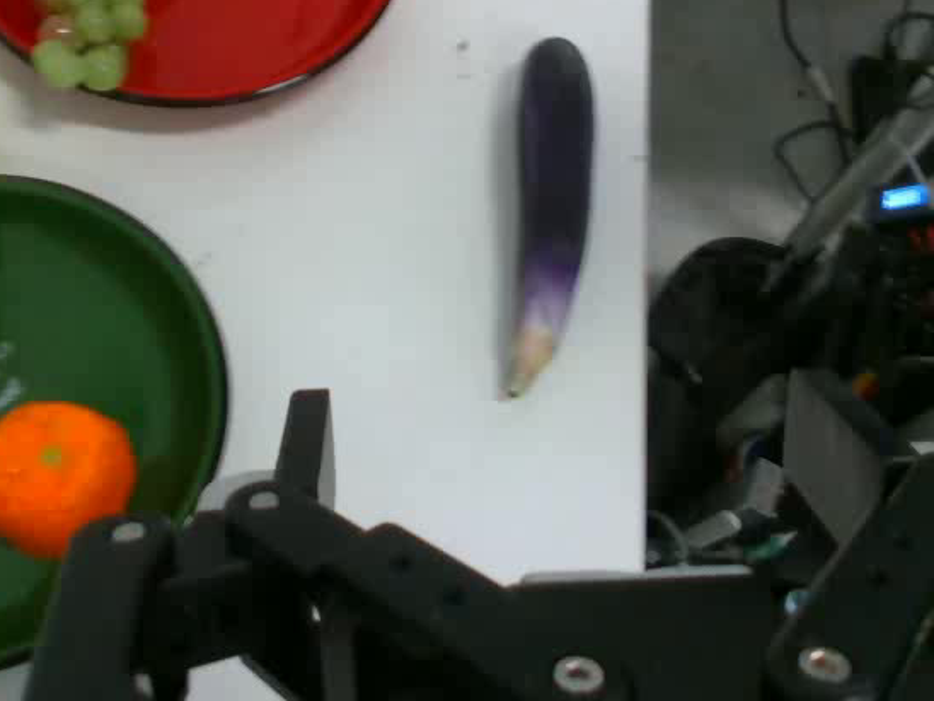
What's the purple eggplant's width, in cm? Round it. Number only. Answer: 3
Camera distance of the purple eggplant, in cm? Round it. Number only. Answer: 53
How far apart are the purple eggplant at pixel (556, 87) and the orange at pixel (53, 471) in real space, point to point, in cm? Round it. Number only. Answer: 30
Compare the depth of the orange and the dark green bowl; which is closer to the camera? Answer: orange
